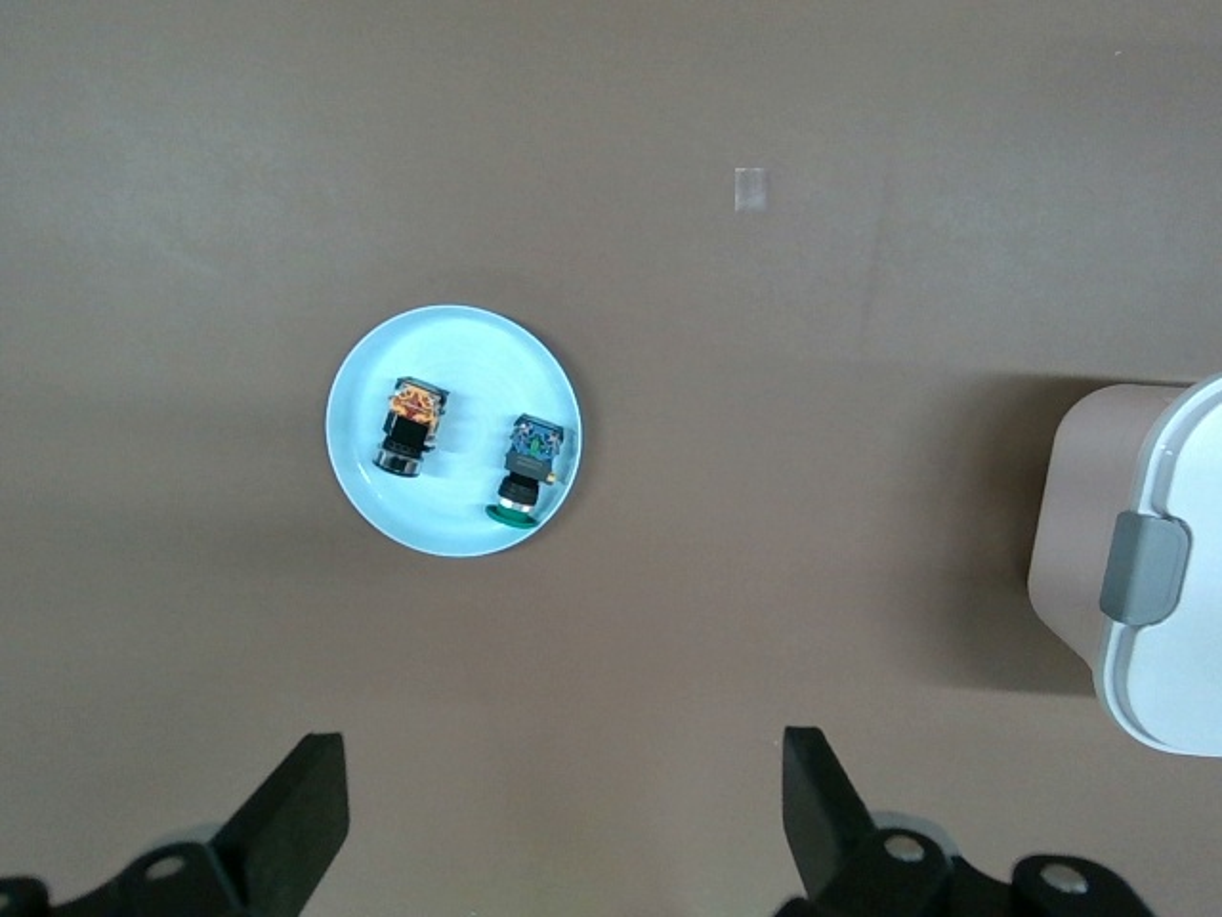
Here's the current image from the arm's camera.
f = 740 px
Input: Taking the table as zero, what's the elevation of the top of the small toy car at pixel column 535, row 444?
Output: 3.1 centimeters.
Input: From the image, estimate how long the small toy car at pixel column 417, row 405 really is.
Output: 6.9 centimeters.
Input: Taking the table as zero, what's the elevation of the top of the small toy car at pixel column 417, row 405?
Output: 2.8 centimeters.
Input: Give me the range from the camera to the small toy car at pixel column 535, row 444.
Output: 52.9 centimeters.
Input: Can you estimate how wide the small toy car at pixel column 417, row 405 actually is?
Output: 3.7 centimeters.
